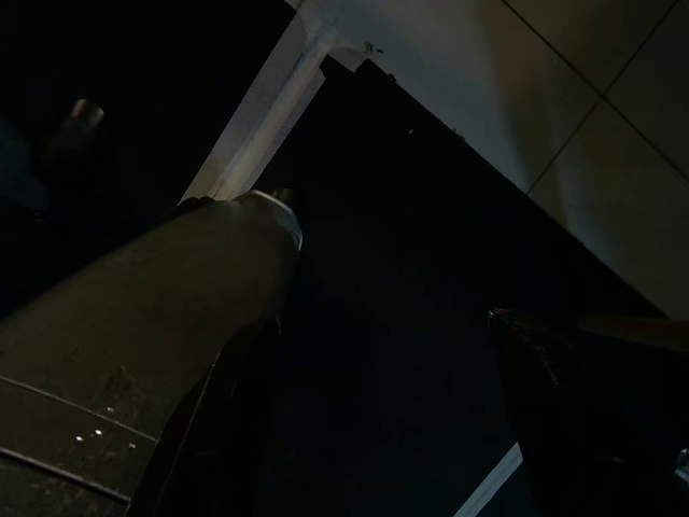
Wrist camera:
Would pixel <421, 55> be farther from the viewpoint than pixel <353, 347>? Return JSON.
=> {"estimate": false}
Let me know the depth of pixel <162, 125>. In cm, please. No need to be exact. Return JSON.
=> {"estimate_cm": 58}
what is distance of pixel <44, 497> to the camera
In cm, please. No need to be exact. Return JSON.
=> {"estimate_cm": 8}
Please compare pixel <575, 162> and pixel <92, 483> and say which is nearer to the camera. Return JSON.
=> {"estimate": "pixel <92, 483>"}
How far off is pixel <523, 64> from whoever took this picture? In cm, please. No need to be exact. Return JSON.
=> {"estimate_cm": 62}
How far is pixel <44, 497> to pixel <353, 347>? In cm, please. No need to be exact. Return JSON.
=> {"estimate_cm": 63}
